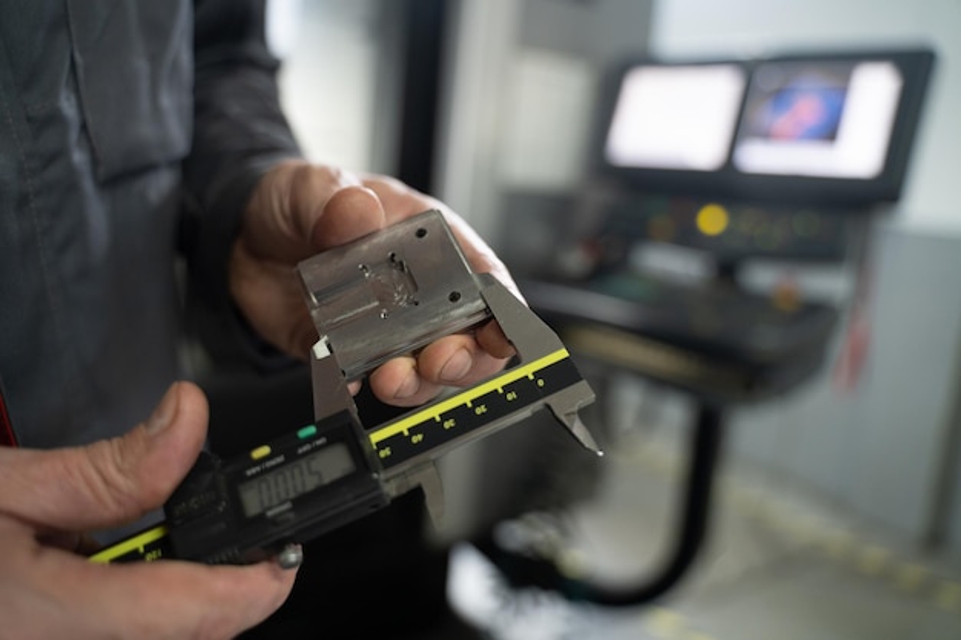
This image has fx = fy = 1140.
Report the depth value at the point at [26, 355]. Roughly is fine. 36 cm.
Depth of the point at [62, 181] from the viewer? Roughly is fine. 36 cm.
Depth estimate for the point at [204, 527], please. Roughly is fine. I'd say 30 cm.
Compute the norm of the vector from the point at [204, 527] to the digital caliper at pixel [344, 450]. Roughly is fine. ~4 cm
